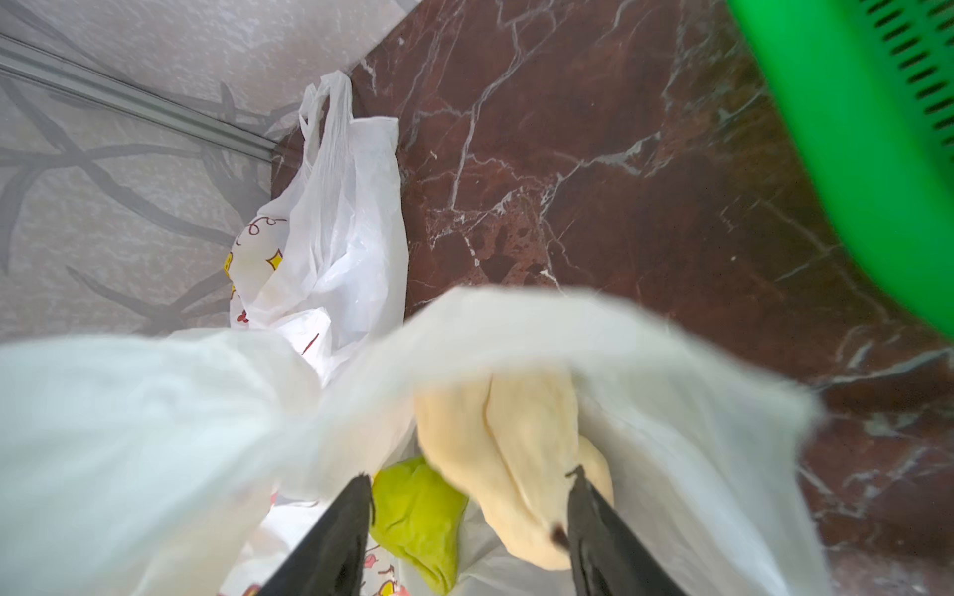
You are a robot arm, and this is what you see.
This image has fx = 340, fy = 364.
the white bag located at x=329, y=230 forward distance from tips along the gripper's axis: 28.0 centimeters.
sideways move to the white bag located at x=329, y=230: 14.5 centimeters to the left.
